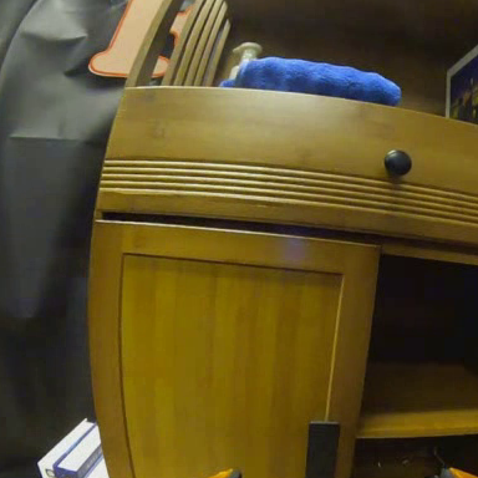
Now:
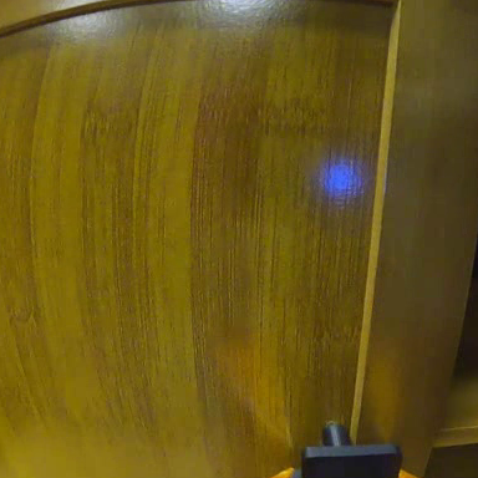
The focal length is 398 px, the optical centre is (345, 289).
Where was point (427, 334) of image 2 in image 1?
[353, 391]
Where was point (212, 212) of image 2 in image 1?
[284, 352]
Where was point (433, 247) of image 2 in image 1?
[354, 363]
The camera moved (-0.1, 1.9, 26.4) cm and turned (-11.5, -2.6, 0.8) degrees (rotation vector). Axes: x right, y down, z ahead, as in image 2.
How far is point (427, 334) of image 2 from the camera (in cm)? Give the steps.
Match in image 1: (353, 391)
Lens distortion: too large to triangulate
Depth by eye ≈ 13.2 cm
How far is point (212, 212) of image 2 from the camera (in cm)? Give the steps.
Match in image 1: (284, 352)
Lens distortion: too large to triangulate
Depth by eye ≈ 10.9 cm
